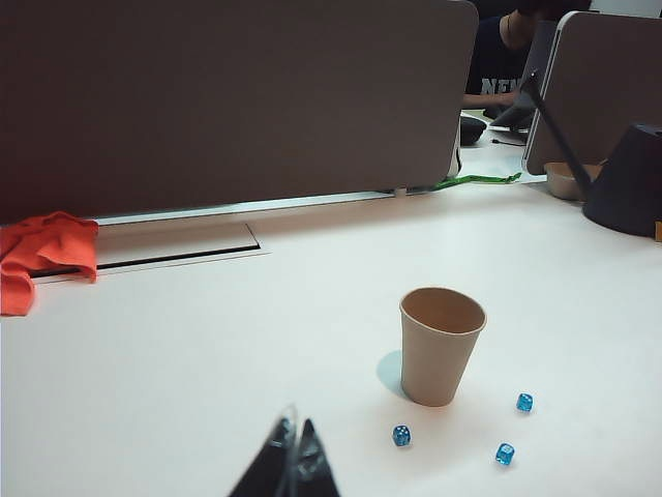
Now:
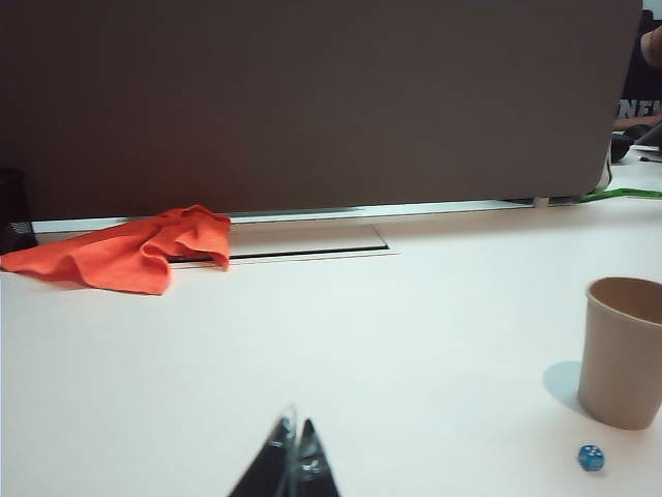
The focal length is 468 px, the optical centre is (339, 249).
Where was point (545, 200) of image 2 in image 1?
[404, 190]
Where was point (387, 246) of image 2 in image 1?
[259, 246]
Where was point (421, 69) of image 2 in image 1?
[284, 75]
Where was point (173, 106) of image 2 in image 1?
[23, 112]
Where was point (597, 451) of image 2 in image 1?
[405, 430]
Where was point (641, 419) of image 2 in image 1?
[444, 399]
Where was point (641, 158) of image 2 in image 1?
[493, 140]
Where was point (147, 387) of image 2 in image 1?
[15, 418]
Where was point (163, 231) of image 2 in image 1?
[24, 242]
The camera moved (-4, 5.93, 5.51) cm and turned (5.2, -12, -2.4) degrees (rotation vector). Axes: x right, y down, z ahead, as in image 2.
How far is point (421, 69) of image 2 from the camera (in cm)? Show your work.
In image 1: (284, 75)
Lens distortion: small
With the camera's turn undone = (284, 75) rotated by (-5.2, 12, 2.4) degrees = (389, 122)
Shift in y = 122 - 69 = 53 px
Pixels from centre = 122 - 249 = -127 px
Depth = (focal length * move down - pixels from centre * move ahead) / shift = (468 * 5.93 - (-127) * 5.51) / 53 = (2775.24 - (-699.77)) / 53 = 3475.01 / 53 = 65.6 cm
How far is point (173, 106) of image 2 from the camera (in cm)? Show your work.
In image 1: (23, 112)
Lens distortion: small
With the camera's turn undone = (23, 112) rotated by (-5.2, 12, 2.4) degrees = (159, 159)
Shift in y = 159 - 106 = 53 px
Pixels from centre = 159 - 249 = -90 px
Depth = (focal length * move down - pixels from centre * move ahead) / shift = (468 * 5.93 - (-90) * 5.51) / 53 = (2775.24 - (-495.9)) / 53 = 3271.14 / 53 = 61.7 cm
